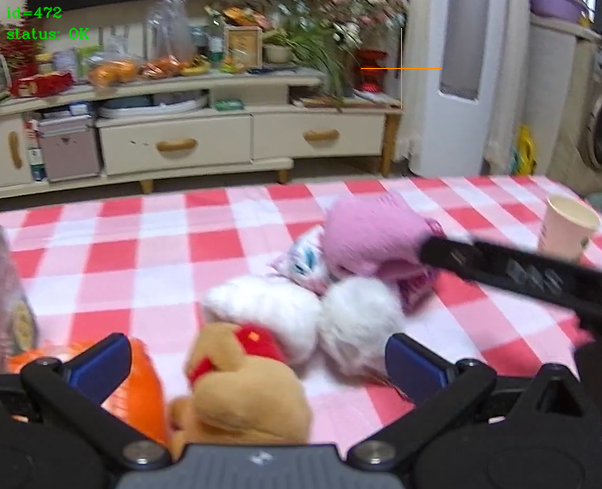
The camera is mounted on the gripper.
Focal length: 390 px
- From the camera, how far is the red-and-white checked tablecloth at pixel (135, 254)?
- About 36.5 centimetres.
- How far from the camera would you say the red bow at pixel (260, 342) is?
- About 21.8 centimetres.
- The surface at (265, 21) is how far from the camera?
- About 138.2 centimetres.
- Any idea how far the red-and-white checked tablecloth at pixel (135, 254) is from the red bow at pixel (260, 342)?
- About 20.9 centimetres.
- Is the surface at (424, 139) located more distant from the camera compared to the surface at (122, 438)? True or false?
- True.
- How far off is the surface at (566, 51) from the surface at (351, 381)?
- About 198.2 centimetres.
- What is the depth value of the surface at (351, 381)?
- About 26.3 centimetres.
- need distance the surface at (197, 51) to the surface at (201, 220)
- About 121.1 centimetres.
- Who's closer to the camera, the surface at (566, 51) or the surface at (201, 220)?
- The surface at (201, 220).
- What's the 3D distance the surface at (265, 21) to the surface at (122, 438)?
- About 161.8 centimetres.
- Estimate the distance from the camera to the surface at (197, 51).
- About 135.7 centimetres.
